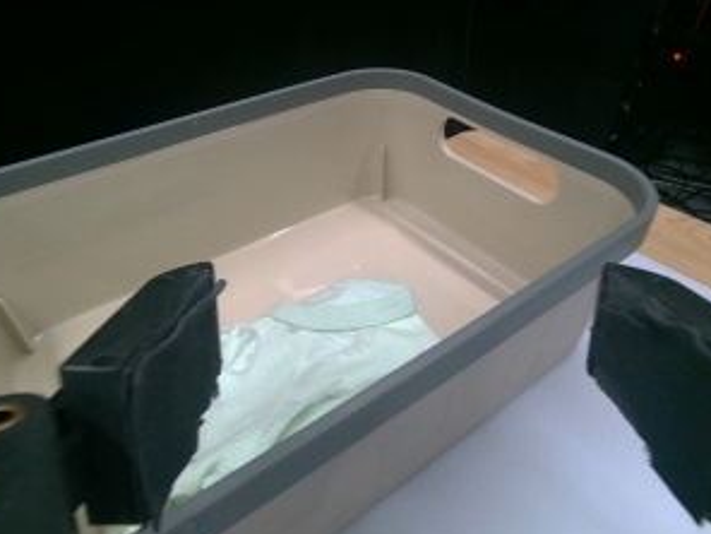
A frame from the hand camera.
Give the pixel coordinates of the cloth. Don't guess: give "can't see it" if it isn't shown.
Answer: (318, 342)
